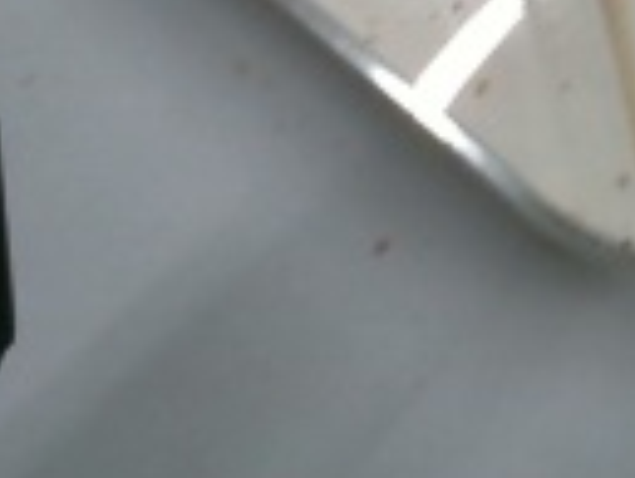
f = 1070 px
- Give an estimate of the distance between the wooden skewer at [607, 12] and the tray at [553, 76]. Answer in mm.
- 14 mm
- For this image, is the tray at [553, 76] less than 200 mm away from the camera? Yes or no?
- yes
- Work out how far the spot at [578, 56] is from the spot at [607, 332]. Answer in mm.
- 40 mm
